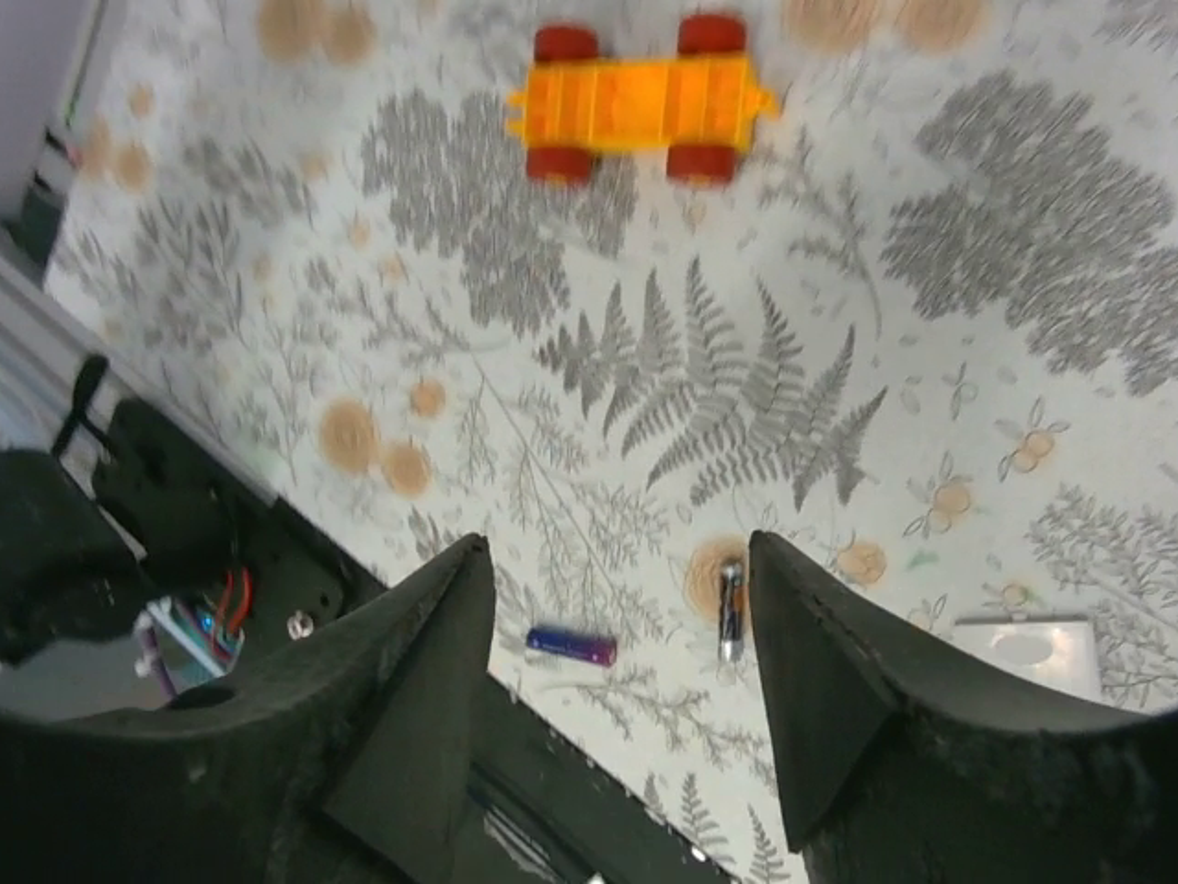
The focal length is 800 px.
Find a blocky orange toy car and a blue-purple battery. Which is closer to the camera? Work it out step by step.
Blocky orange toy car: at (683, 102), depth: about 31.1 cm
Blue-purple battery: at (591, 649), depth: about 37.3 cm
Compare the depths: 31.1 < 37.3
Answer: blocky orange toy car
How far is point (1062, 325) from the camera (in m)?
0.289
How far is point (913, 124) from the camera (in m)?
0.302
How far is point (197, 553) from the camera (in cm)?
42.4
